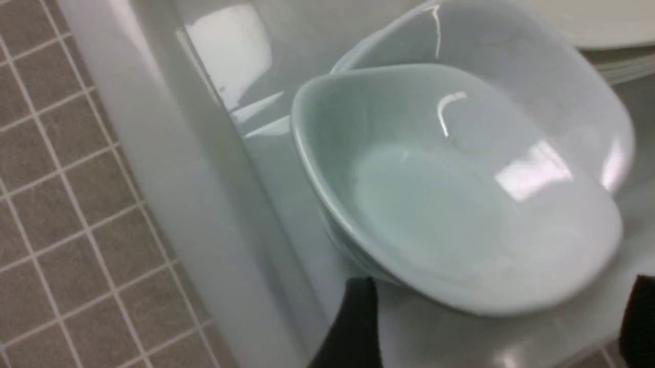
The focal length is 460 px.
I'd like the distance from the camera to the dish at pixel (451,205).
Maybe 20.5 cm.
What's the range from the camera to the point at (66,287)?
30.5 cm from the camera.
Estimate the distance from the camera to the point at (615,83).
31.7 cm from the camera.
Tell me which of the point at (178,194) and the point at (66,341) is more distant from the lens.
The point at (66,341) is further.
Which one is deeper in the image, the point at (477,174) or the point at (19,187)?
It's the point at (19,187).
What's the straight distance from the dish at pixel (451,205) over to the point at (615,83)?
approx 19.5 cm
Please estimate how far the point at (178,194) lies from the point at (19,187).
Best guess: 20.3 cm.
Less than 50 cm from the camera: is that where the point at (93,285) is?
Yes.
